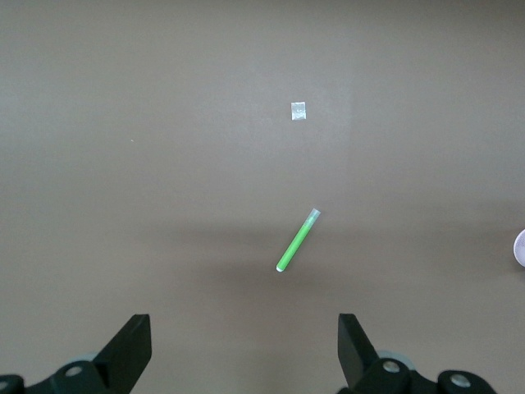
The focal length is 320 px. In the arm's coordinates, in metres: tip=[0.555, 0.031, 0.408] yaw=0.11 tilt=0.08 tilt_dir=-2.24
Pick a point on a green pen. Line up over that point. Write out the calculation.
Green pen: at (305, 229)
Spot straight below the gripper: (272, 201)
Error right in the picture ≈ 0.058 m
Error up in the picture ≈ -0.050 m
Picture right, in the arm's axes = (cos(yaw), sin(yaw)) = (cos(0.11), sin(0.11)) = (0.994, 0.110)
Picture up, in the arm's axes = (-sin(yaw), cos(yaw)) = (-0.110, 0.994)
Move = error right × picture right + error up × picture up = 0.058 × (0.994, 0.110) + (-0.050) × (-0.110, 0.994) = (0.063, -0.043) m
Target = tip + move = (0.555, 0.031) + (0.063, -0.043) = (0.618, -0.012) m
Distance to move = √(0.063² + (-0.043)²) = 0.076 m
Lined up to begin with (within 0.02 m)? 0.076 ≥ 0.02, so no
